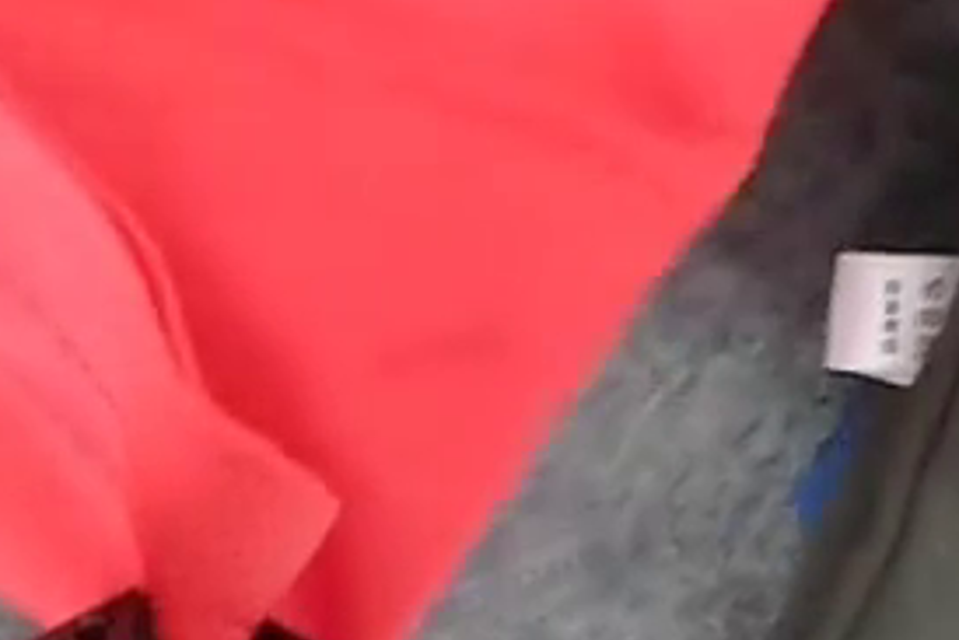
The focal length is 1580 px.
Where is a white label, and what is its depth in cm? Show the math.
Pixel: (887, 299)
Edges: (885, 381), (899, 252)
Span in the image = √((899 − 885)² + (381 − 252)²) = 130 px
Actual span ≈ 1.4 cm
Depth = focal length × actual span / span in the image = 1580 × 1.4 / 130 = 17.0 cm
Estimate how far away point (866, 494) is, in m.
0.171
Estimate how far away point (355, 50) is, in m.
0.166
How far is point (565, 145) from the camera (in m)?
0.166
